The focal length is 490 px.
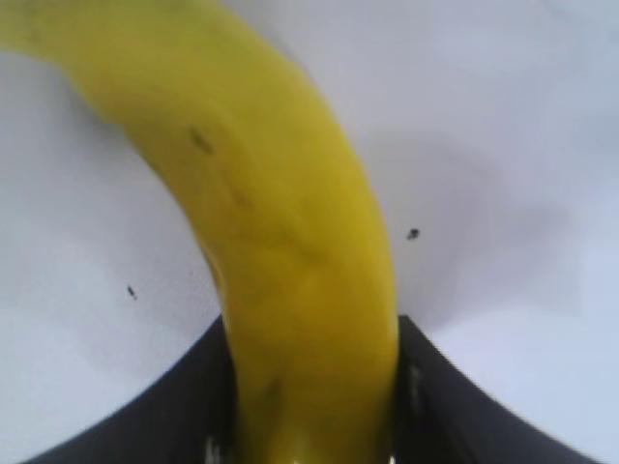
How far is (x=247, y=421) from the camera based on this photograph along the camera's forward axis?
0.10 m

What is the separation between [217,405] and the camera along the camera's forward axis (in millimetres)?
91

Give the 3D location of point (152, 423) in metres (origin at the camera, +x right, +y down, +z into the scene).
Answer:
(-0.023, 0.030, 0.073)

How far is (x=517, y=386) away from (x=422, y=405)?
0.304 ft

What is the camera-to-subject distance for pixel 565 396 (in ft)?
0.54

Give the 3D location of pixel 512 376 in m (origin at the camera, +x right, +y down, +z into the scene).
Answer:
(0.065, 0.050, 0.162)

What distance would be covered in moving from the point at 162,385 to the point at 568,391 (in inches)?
5.39

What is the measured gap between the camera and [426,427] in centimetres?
8.4

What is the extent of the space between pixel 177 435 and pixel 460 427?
0.135ft

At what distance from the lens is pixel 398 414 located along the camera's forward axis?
0.10m

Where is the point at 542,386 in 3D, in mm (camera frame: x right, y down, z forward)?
(75, 54, 163)

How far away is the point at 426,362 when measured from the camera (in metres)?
0.10

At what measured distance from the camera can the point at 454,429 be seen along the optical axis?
7.3cm

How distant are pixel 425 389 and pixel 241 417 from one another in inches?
1.50

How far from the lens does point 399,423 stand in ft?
0.33

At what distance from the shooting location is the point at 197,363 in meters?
0.09
